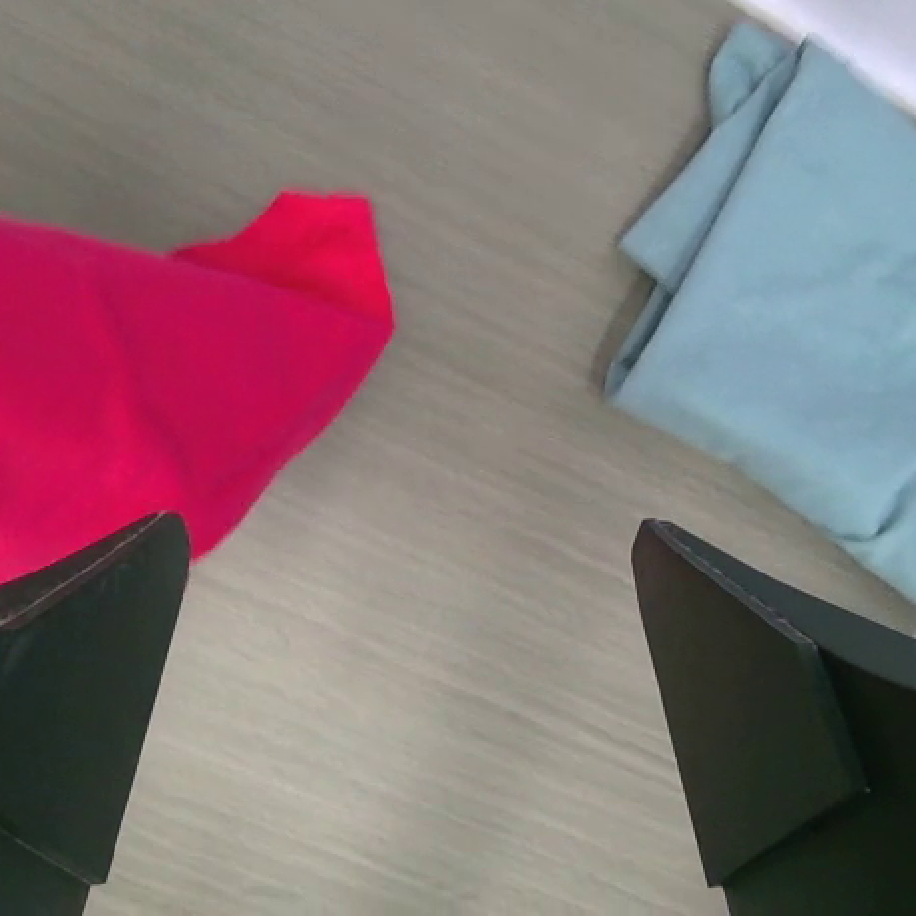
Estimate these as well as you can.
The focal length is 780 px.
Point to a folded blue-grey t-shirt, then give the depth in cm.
(x=847, y=301), 41.6 cm
